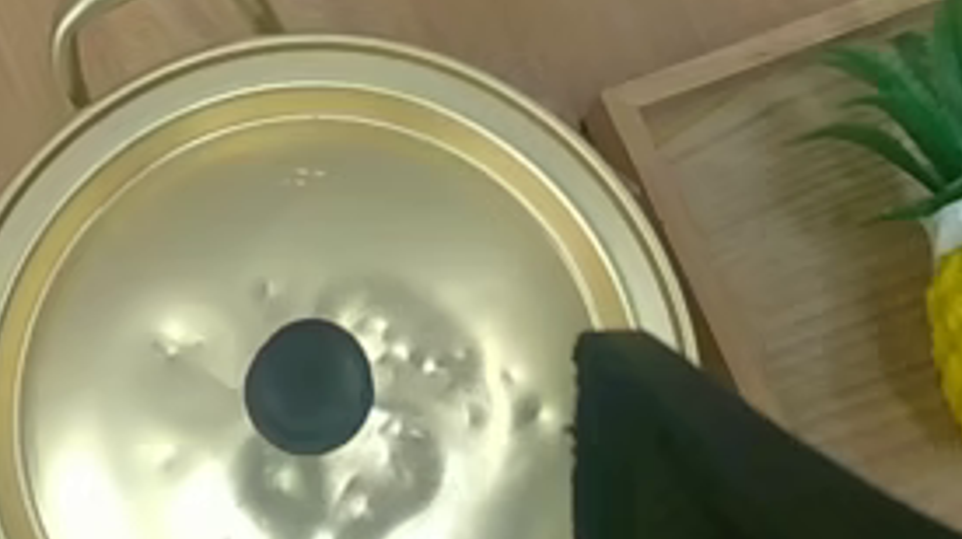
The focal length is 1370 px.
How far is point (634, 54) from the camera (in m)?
0.41
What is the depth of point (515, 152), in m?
0.32
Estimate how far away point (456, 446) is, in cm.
29.7
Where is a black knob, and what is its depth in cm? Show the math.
Position in the image: (313, 383)
Edges: (307, 320), (307, 456)
Span in pixels = 456 - 320 = 136 px
Physical span ≈ 3.0 cm
Depth = focal length * physical span / span in pixels = 1370 * 3.0 / 136 = 30.2 cm
